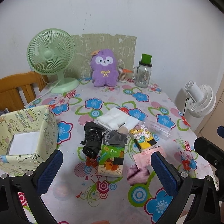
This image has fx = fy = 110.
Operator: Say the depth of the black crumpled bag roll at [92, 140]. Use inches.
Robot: 10 inches
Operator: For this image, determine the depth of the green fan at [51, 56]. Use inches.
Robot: 13 inches
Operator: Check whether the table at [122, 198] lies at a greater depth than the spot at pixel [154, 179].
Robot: no
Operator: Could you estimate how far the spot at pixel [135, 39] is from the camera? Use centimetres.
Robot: 51 centimetres
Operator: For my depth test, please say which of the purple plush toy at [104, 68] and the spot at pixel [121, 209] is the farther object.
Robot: the purple plush toy at [104, 68]
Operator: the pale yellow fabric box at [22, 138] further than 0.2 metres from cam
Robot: yes
